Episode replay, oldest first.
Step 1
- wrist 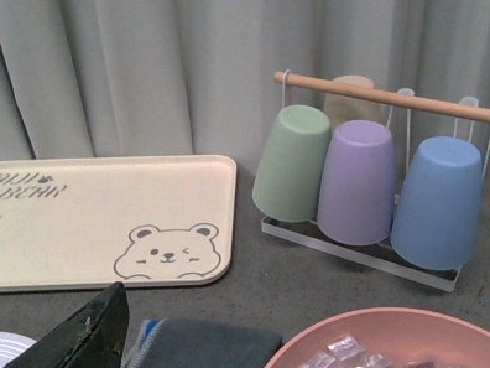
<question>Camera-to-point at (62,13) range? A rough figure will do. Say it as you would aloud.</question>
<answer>Twenty-five inches.</answer>
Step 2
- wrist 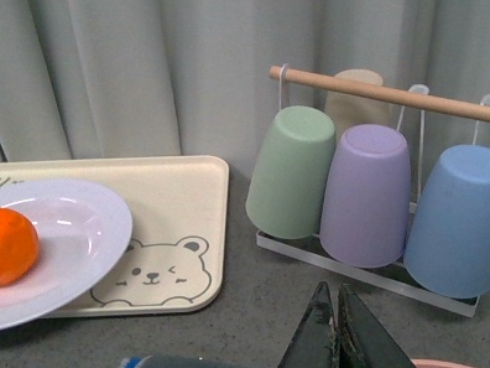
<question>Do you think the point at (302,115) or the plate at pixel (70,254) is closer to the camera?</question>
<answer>The point at (302,115).</answer>
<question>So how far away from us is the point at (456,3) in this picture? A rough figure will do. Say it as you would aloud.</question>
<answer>Twenty-one inches.</answer>
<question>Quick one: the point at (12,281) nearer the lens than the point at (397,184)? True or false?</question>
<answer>False.</answer>
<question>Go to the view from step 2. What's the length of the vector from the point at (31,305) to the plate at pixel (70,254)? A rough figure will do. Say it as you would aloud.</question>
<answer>Four inches.</answer>
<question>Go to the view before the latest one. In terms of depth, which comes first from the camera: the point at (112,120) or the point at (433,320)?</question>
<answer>The point at (433,320).</answer>
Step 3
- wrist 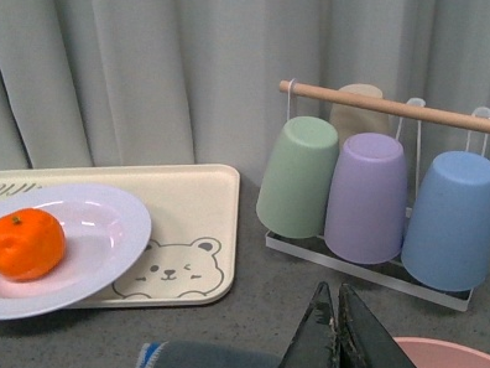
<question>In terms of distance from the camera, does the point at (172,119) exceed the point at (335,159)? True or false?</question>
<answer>True.</answer>
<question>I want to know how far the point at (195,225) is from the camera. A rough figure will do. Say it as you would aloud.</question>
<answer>Twenty-three inches.</answer>
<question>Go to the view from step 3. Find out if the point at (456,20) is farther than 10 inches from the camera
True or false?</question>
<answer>True.</answer>
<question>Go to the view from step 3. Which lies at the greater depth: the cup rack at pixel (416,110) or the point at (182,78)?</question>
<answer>The point at (182,78).</answer>
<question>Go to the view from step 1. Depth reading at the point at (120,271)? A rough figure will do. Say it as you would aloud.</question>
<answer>Twenty-one inches.</answer>
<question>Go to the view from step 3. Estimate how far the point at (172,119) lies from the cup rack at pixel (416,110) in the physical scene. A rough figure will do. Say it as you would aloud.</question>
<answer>Thirteen inches.</answer>
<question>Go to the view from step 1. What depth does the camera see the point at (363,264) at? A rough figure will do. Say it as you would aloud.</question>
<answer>Twenty inches.</answer>
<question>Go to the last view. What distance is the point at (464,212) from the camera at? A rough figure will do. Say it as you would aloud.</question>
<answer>Fifteen inches.</answer>
